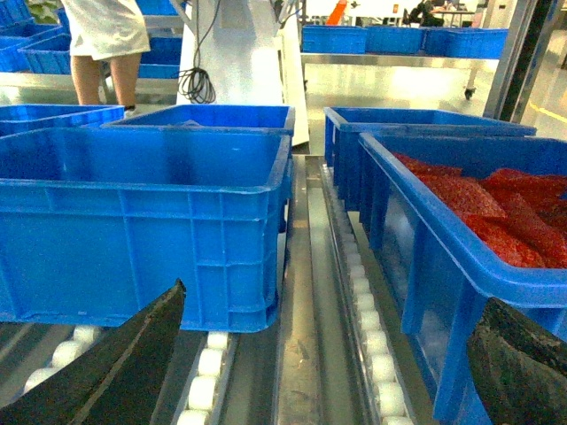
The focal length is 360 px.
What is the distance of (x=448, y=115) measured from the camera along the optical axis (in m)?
0.958

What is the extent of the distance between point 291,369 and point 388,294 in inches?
7.57

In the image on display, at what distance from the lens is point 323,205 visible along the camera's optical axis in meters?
0.798

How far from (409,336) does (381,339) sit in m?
0.030

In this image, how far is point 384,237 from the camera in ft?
1.663

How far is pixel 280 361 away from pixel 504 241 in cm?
28.9

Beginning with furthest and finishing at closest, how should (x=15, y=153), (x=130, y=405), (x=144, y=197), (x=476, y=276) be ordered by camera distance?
1. (x=15, y=153)
2. (x=144, y=197)
3. (x=476, y=276)
4. (x=130, y=405)

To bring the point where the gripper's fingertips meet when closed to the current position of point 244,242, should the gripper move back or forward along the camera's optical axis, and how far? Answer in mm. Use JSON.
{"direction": "forward", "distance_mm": 239}

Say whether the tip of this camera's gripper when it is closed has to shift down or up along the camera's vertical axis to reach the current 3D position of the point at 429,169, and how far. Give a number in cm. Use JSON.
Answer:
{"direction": "up", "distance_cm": 10.5}

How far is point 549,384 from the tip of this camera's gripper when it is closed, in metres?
0.054

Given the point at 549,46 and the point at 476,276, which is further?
the point at 549,46

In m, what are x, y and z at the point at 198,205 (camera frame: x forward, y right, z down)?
(0.322, -0.083, -0.011)

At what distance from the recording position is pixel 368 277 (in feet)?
1.752

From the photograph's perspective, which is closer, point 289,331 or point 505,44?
point 289,331

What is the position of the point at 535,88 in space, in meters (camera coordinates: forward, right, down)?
(0.854, 0.594, -0.315)

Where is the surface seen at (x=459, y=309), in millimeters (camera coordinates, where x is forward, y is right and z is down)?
(239, 115, 62)

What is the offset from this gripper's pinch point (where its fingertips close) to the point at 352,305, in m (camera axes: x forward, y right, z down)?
(0.358, 0.072, 0.089)

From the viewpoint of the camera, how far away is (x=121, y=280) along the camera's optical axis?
1.184 feet

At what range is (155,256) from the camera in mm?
347

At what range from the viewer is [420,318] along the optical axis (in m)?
0.347

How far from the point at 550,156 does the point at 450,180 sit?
8.35 inches

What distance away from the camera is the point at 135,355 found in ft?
0.253

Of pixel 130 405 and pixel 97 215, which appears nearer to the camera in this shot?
pixel 130 405

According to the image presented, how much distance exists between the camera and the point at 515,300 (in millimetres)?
194

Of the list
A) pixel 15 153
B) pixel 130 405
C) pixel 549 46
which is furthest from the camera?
pixel 549 46

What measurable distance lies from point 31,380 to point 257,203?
268 mm

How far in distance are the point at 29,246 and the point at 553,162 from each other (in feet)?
2.474
